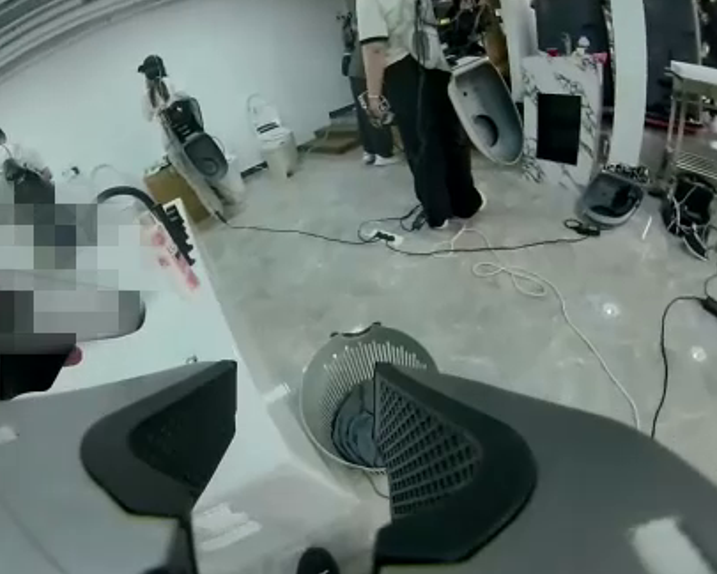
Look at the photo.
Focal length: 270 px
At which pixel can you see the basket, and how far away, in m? <347, 362>, 0.79 m
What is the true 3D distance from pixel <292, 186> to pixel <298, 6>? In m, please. 2.82 m
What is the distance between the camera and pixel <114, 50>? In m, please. 1.39 m
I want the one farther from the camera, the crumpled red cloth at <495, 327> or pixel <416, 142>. No crumpled red cloth in this image
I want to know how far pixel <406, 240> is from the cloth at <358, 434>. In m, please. 1.03 m
